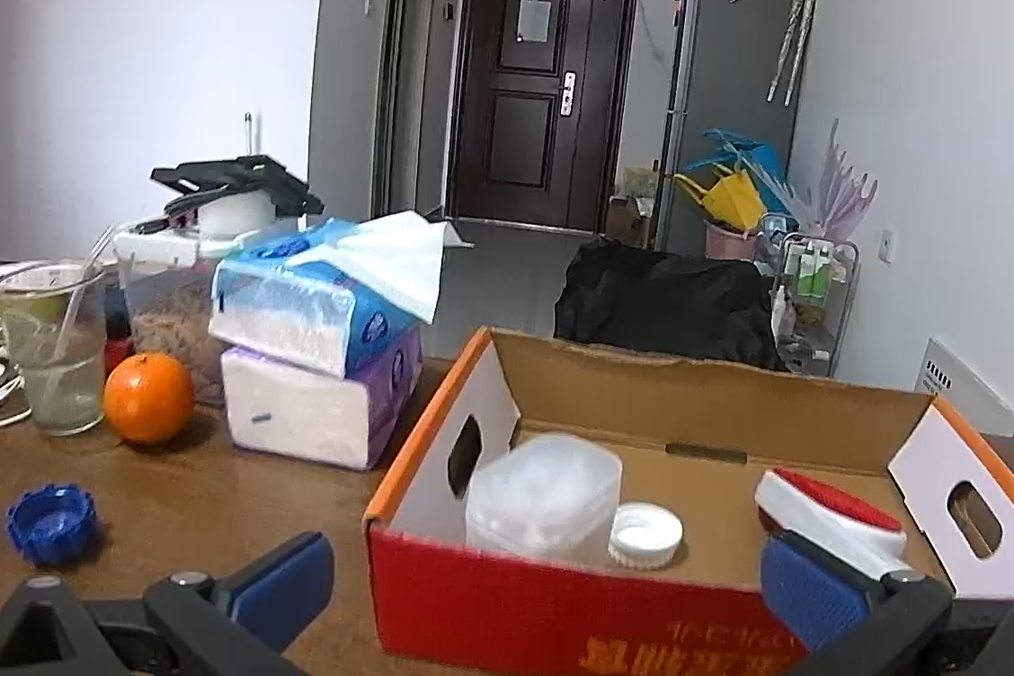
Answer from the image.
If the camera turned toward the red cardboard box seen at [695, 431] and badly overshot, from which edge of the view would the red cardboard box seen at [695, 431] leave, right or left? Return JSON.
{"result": "left"}

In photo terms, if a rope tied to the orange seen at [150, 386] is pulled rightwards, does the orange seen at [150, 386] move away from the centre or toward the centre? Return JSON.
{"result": "toward the centre"}

